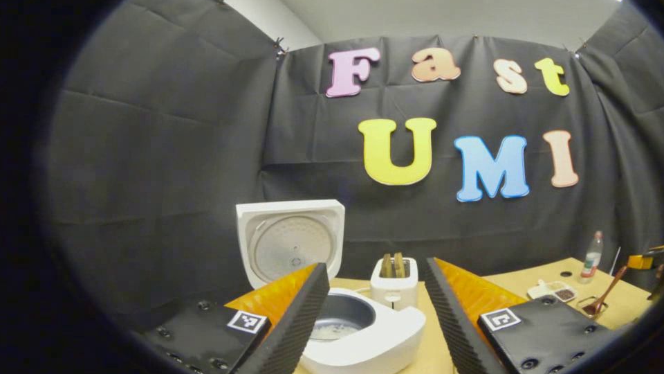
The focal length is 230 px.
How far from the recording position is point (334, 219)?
550 mm

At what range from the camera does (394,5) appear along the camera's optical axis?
5.571ft

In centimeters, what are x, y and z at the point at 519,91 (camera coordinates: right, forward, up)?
(93.7, 72.1, 54.4)

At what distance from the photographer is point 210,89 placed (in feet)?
2.758

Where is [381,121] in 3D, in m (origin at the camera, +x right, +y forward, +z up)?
(0.231, 0.996, 0.356)

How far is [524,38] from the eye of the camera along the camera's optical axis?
4.346ft

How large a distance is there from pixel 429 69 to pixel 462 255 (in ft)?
3.562

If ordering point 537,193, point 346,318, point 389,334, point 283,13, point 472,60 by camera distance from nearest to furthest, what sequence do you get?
1. point 389,334
2. point 346,318
3. point 537,193
4. point 472,60
5. point 283,13

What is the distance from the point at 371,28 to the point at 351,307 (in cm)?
332.4

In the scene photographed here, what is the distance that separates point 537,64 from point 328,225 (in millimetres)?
1484

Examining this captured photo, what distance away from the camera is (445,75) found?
0.881 m

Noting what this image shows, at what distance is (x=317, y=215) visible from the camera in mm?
523

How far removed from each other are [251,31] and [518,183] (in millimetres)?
1793

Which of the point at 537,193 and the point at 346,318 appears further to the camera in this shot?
the point at 537,193

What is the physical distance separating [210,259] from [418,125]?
1.203m

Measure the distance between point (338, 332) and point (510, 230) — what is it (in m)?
0.891

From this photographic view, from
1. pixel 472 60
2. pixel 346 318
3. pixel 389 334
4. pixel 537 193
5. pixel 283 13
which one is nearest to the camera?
pixel 389 334

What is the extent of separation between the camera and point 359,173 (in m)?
1.028

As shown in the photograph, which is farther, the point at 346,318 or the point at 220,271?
the point at 220,271

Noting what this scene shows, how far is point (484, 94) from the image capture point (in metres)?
0.807

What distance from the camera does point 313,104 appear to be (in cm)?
114.3

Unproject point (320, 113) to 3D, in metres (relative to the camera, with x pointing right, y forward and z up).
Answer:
(-0.072, 1.123, 0.443)

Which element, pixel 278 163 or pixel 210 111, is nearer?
pixel 210 111
